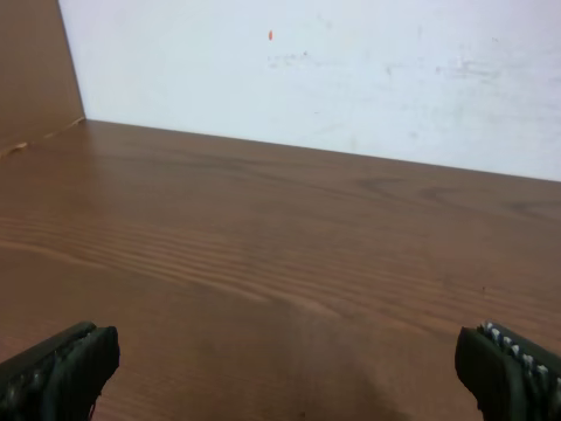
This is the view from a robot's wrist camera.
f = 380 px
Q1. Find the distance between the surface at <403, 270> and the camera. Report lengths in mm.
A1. Around 370 millimeters.

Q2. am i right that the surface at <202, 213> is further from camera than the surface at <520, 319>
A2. Yes.

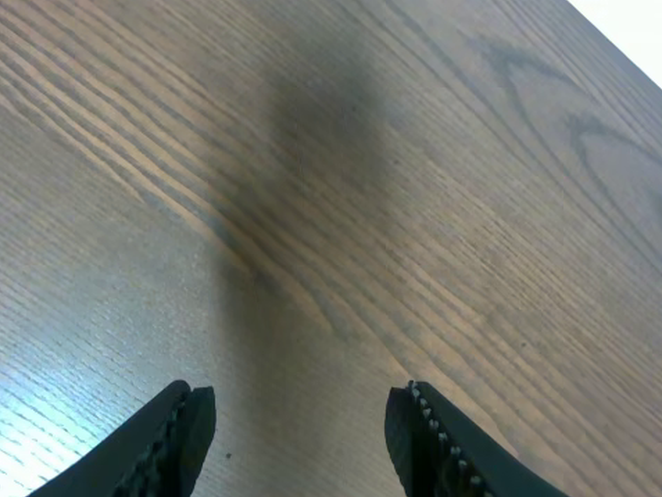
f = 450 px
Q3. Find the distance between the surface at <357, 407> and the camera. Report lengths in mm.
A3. Around 279 millimeters.

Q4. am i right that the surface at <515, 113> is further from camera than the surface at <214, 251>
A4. Yes.

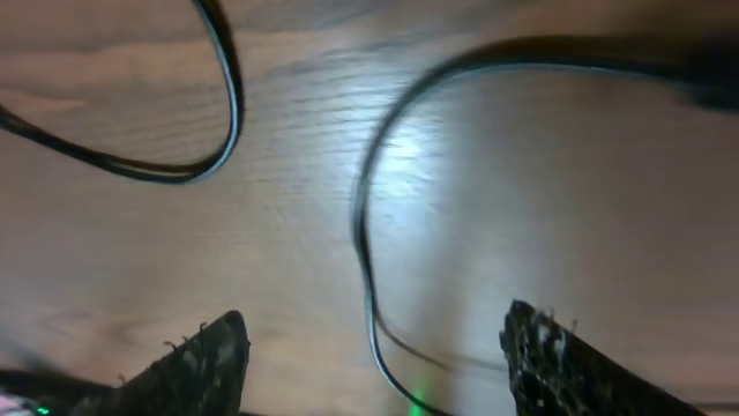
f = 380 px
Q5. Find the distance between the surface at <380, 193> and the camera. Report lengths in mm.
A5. Around 157 millimeters.

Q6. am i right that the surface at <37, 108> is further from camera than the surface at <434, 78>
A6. Yes.

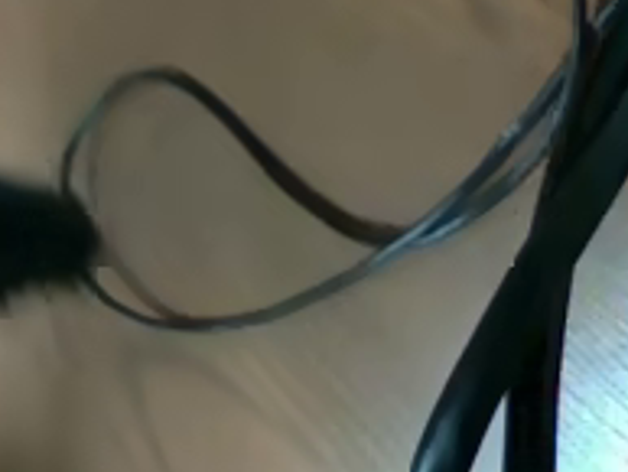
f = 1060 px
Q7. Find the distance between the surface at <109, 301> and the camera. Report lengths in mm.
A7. Around 507 millimeters.

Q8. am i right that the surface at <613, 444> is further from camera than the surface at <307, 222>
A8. No.

